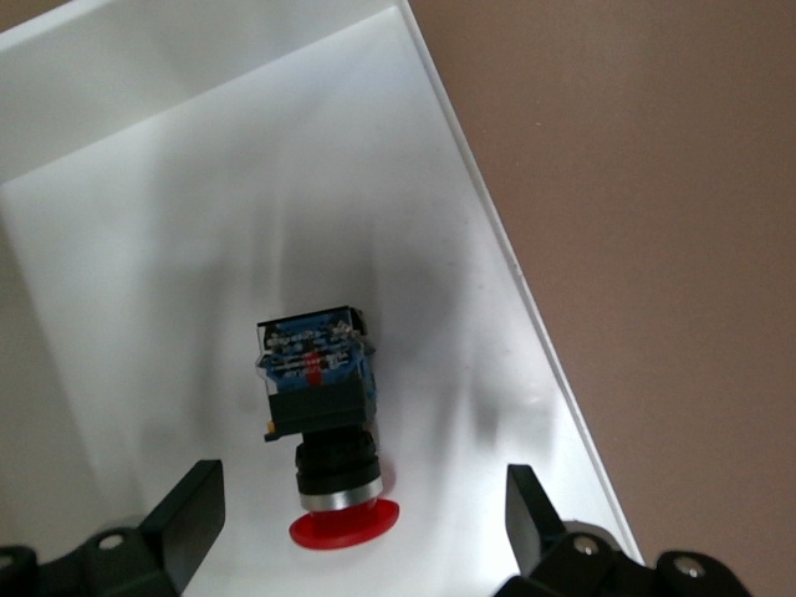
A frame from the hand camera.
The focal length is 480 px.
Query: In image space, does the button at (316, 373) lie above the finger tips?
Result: Yes.
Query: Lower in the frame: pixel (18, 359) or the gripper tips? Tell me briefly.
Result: In the frame, the gripper tips appear lower than pixel (18, 359).
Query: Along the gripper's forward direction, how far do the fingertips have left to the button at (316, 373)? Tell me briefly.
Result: Roughly 6 mm ahead of the tips.
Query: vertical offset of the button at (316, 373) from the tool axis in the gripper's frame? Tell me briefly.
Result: Move the gripper 34 mm up.
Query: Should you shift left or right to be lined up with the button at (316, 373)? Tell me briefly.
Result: Going by the photo, left.
